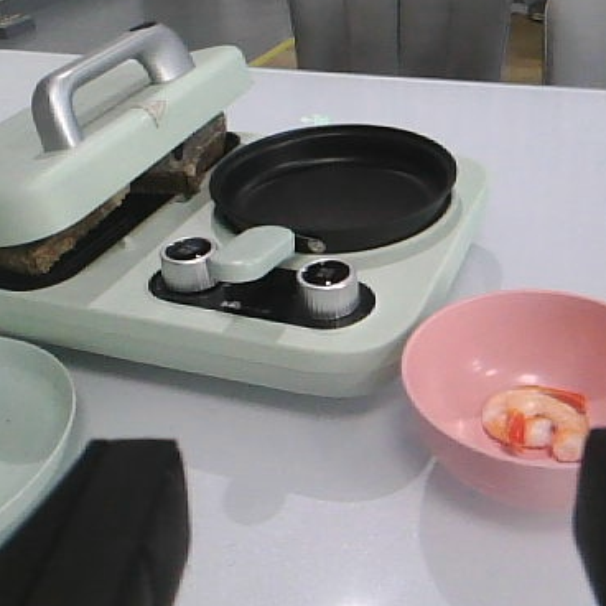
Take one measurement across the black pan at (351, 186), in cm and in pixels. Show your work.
Real span ≈ 15.7 cm
Edge pixels: (211, 195), (453, 182)
Span in pixels = √((453 - 211)² + (195 - 182)²) = 242 px
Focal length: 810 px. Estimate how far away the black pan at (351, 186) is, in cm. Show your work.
Distance from the camera = focal length × real span / span in pixels = 810 × 15.7 / 242 = 52.5 cm
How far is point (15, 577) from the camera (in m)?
0.08
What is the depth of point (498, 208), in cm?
65.3
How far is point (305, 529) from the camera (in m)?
0.39
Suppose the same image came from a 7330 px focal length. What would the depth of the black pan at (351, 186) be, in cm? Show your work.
Distance from the camera = focal length × real span / span in pixels = 7330 × 15.7 / 242 = 475.5 cm
